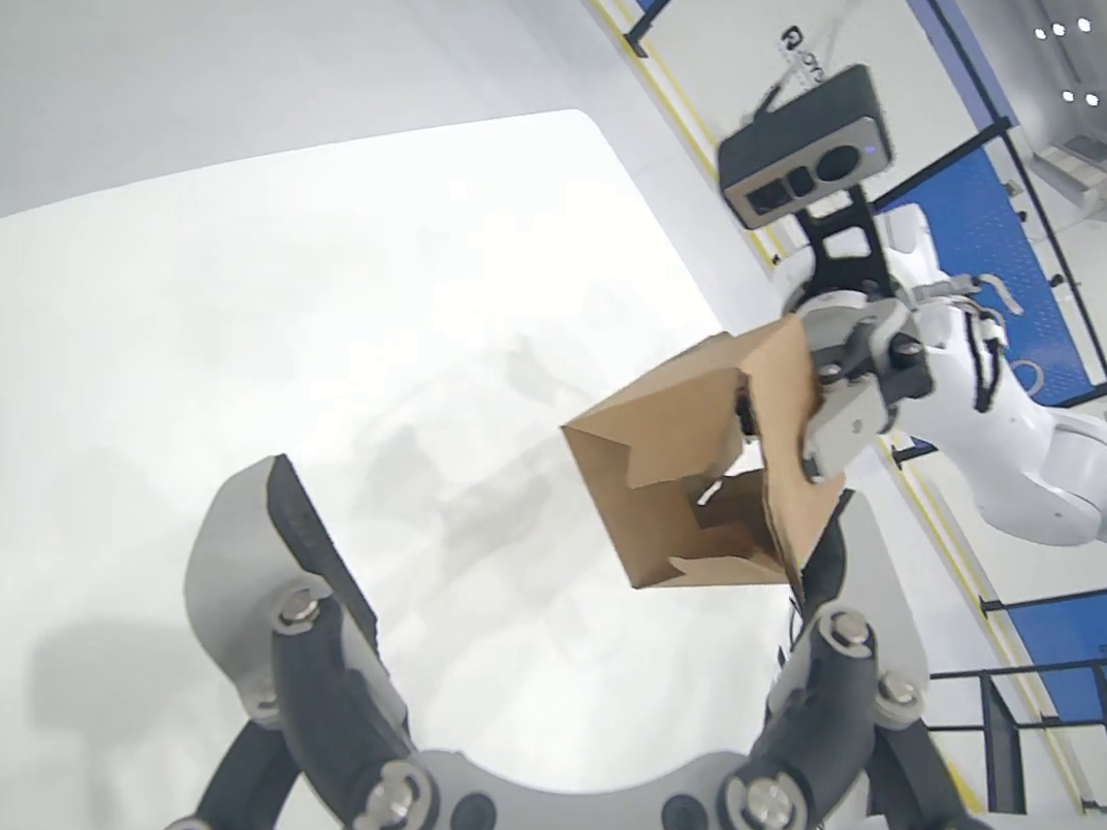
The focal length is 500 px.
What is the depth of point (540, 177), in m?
0.478
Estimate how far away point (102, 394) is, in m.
0.199
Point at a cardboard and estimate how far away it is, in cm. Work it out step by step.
Location: (650, 449)
Endpoints: (595, 505), (800, 449)
Size in the image = √((800 − 595)² + (505 − 449)²) = 213 px
Real size ≈ 8.3 cm
Distance = focal length × real size / size in the image = 500 × 8.3 / 213 = 19.5 cm
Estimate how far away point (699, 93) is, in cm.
251.6
